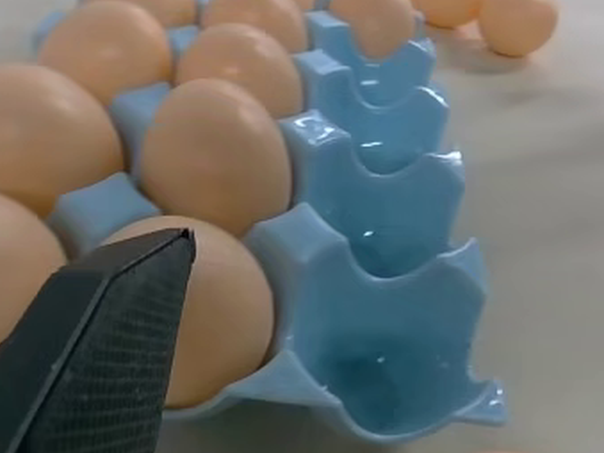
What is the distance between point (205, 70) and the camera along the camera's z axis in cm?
21.2

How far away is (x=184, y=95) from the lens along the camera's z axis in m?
0.184

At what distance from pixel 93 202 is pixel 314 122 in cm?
6.5

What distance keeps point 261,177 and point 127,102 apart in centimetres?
5.0

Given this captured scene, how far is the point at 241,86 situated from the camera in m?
0.210

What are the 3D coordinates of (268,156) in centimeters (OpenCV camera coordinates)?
(-0.8, -1.8, 18.2)

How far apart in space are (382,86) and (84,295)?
223 mm

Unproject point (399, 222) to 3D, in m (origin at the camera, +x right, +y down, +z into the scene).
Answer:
(0.029, -0.001, 0.208)

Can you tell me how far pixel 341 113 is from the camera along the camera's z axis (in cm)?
24.5

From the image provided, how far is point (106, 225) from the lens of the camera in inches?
6.83

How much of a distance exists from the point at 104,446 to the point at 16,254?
0.087m

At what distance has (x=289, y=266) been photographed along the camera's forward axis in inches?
6.24

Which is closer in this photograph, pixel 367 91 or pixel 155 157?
pixel 155 157

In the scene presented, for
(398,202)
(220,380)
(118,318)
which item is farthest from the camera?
(398,202)

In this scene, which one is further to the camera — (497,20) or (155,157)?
(497,20)

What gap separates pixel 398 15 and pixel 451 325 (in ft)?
0.572

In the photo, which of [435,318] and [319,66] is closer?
[435,318]

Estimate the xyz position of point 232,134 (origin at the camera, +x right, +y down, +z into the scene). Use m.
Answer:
(-0.017, -0.023, 0.178)

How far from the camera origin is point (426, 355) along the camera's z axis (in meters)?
0.167

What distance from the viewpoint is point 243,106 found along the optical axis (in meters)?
0.183

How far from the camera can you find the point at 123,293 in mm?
80

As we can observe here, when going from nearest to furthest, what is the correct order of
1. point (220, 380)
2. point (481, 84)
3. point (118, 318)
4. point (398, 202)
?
1. point (118, 318)
2. point (220, 380)
3. point (398, 202)
4. point (481, 84)

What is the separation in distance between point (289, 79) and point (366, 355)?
0.308 ft
